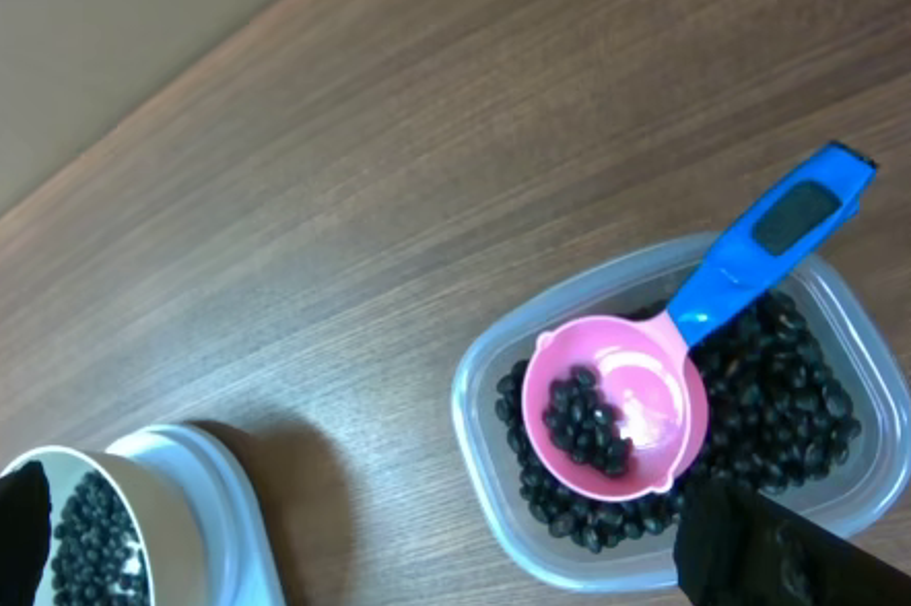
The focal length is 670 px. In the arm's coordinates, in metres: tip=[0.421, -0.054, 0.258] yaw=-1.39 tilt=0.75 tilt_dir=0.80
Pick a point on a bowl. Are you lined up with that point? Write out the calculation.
Bowl: pixel (635, 281)
Going straight down, the gripper lands at: (622, 415)
Error right in the picture ≈ 0.012 m
Error up in the picture ≈ 0.056 m
Picture right, in the arm's axes = (cos(yaw), sin(yaw)) = (cos(-1.39), sin(-1.39)) = (0.180, -0.984)
Picture up, in the arm's axes = (-sin(yaw), cos(yaw)) = (0.984, 0.180)
Move = error right × picture right + error up × picture up = 0.012 × (0.180, -0.984) + 0.056 × (0.984, 0.180) = (0.057, -0.002) m
Target = tip + move = (0.421, -0.054) + (0.057, -0.002) = (0.478, -0.056) m
Length of the move = √(0.057² + (-0.002)²) = 0.057 m
Lined up (within 0.02 m)? 0.057 ≥ 0.02, so no
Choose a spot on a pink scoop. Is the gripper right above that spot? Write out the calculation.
Pink scoop: pixel (650, 384)
Going straight down, the gripper lands at: (622, 415)
Error right in the picture ≈ 0.013 m
Error up in the picture ≈ 0.014 m
Picture right, in the arm's axes = (cos(yaw), sin(yaw)) = (cos(-1.39), sin(-1.39)) = (0.180, -0.984)
Picture up, in the arm's axes = (-sin(yaw), cos(yaw)) = (0.984, 0.180)
Move = error right × picture right + error up × picture up = 0.013 × (0.180, -0.984) + 0.014 × (0.984, 0.180) = (0.016, -0.010) m
Target = tip + move = (0.421, -0.054) + (0.016, -0.010) = (0.437, -0.064) m
Length of the move = √(0.016² + (-0.010)²) = 0.019 m
Lined up (within 0.02 m)? 0.019 < 0.02, so yes
